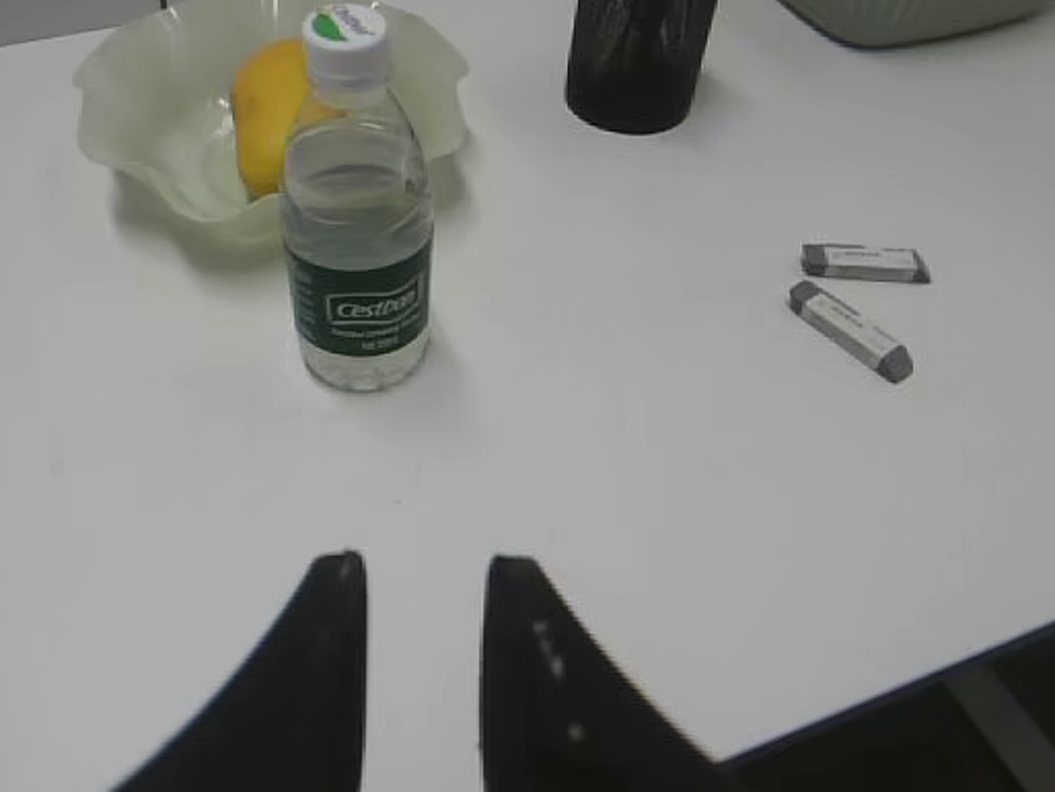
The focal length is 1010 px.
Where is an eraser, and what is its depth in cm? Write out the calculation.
Position in the image: (838, 319)
Opposite edges: (792, 288), (909, 372)
Size in the image = sqrt((909 - 792)^2 + (372 - 288)^2) = 144 px
Physical size: about 6.5 cm
Depth = focal length * physical size / size in the image = 1010 * 6.5 / 144 = 45.6 cm
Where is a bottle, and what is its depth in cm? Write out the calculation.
Position in the image: (356, 202)
Opposite edges: (282, 197), (430, 197)
Size in the image = 430 - 282 = 148 px
Physical size: about 5.9 cm
Depth = focal length * physical size / size in the image = 1010 * 5.9 / 148 = 40.3 cm
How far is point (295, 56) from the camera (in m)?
0.555
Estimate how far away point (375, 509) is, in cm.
42.2
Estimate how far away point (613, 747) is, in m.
0.078
